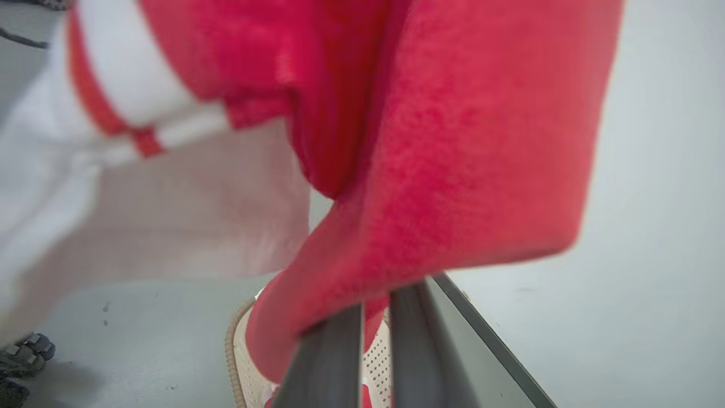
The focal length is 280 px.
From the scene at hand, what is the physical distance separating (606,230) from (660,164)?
102mm

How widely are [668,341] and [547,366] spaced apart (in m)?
0.192

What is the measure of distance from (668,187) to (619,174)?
0.051m

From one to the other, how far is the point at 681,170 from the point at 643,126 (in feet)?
0.230

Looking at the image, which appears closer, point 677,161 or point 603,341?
point 677,161

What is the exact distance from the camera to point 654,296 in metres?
0.343

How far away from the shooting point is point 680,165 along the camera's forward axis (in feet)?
1.028

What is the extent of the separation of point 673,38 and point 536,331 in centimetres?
46.3

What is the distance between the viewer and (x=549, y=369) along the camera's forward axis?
473 millimetres

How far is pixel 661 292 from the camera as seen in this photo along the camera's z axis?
337 millimetres

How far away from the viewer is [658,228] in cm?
33.5

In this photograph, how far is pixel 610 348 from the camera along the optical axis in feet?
1.282

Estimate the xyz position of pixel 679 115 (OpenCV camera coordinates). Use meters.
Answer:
(0.368, -0.100, 0.309)

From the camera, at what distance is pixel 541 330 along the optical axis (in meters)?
0.478

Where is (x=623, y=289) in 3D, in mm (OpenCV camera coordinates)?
(355, 119, 371)

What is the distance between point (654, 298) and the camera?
34.3 cm

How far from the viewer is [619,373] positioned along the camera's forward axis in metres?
0.383

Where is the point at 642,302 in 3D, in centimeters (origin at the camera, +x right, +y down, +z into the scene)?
(36.6, 13.1, 35.4)

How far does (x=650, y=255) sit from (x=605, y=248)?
0.161 ft
